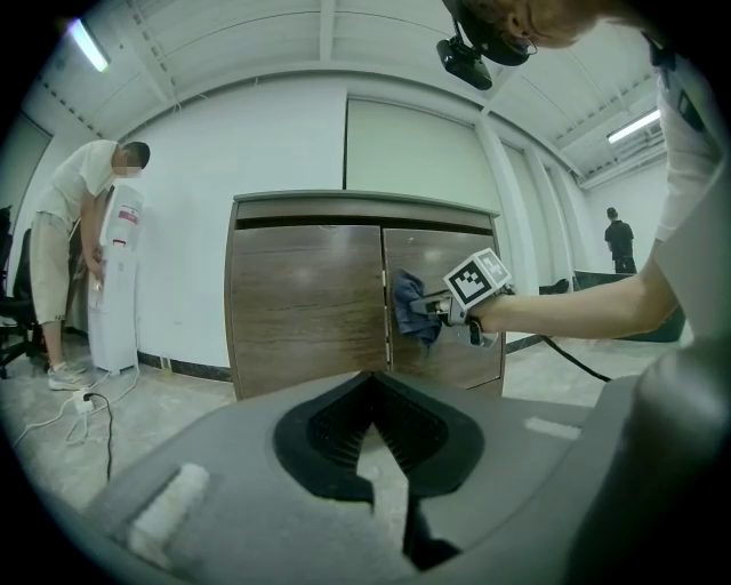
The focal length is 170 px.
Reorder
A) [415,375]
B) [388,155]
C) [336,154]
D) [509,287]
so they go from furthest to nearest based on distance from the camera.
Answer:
[388,155]
[336,154]
[415,375]
[509,287]

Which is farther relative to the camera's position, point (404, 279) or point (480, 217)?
point (480, 217)

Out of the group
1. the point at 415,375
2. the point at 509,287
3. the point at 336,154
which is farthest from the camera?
the point at 336,154

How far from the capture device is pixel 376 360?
38.0 centimetres

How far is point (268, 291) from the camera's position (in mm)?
350

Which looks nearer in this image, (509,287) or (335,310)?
(509,287)

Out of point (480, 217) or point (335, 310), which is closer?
point (335, 310)

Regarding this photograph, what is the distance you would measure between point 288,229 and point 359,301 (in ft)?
0.767

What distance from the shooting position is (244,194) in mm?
342

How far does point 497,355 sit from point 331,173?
3.986 ft

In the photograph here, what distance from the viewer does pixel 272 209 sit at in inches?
14.21

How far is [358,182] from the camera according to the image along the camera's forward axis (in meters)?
1.172

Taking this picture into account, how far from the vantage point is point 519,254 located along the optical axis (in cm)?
123.0

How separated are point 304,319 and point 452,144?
2.051 meters

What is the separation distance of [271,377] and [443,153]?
198.7 cm

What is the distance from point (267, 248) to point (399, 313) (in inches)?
13.07

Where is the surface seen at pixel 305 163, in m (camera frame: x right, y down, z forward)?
(-0.387, -0.787, 0.913)

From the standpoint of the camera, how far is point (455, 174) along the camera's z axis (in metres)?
1.294

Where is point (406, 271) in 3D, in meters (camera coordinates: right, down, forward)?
(0.089, -0.039, 0.385)

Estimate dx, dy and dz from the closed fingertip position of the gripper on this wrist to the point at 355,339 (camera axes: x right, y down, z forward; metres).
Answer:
(-0.033, 0.062, 0.266)

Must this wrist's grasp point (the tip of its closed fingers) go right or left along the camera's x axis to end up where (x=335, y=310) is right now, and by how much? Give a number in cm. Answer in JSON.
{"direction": "left", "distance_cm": 7.8}

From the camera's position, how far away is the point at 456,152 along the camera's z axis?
131.6 centimetres

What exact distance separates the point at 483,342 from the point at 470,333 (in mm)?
33

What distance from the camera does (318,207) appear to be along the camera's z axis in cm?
38.0

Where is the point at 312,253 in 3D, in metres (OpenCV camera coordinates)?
(-0.122, -0.080, 0.373)

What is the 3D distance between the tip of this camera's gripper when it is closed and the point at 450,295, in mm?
223

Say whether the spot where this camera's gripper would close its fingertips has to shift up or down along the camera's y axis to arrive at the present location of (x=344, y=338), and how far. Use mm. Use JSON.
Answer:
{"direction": "down", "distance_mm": 58}
